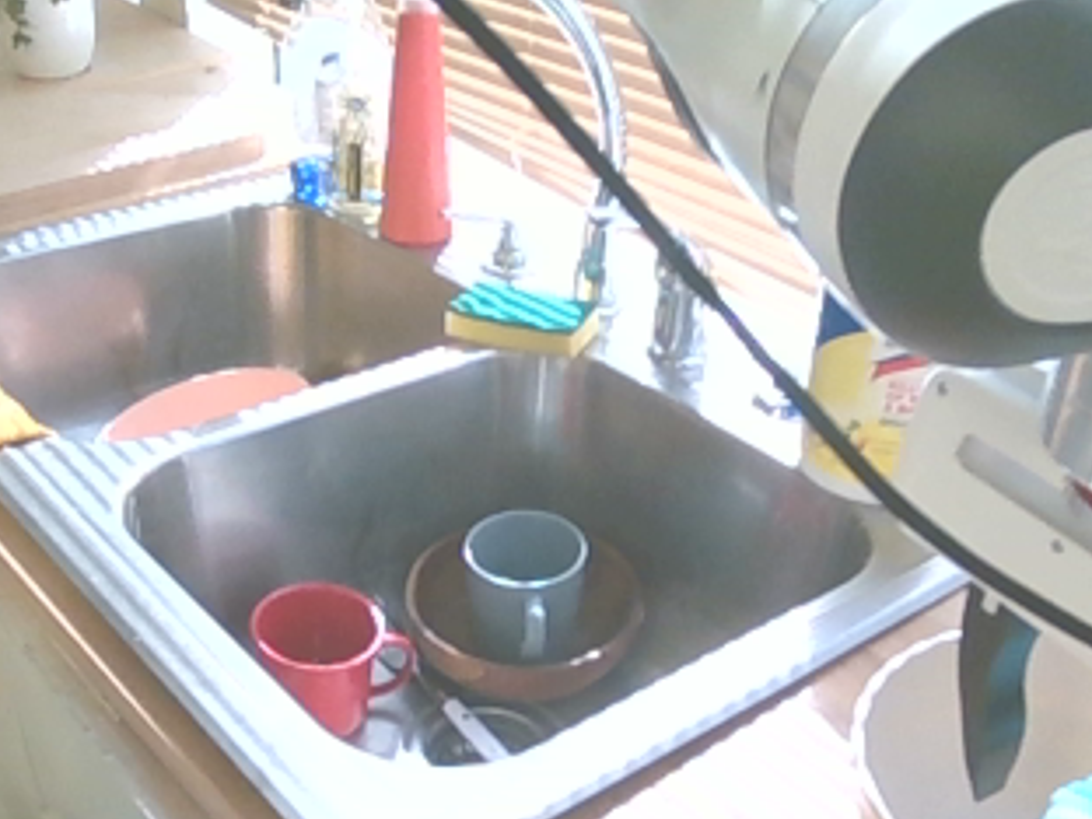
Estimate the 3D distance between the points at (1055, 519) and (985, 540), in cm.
3.3
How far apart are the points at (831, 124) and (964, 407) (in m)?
0.180
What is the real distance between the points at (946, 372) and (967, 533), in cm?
5.6
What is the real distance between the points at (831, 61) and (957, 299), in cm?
6.1
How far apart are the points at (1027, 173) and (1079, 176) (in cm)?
1.2
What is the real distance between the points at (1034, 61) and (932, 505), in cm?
23.0
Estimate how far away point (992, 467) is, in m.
0.459
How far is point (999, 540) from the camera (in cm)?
46.3
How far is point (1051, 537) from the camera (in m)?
0.441
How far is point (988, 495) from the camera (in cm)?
46.1
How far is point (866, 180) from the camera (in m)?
0.296
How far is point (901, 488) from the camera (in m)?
0.499
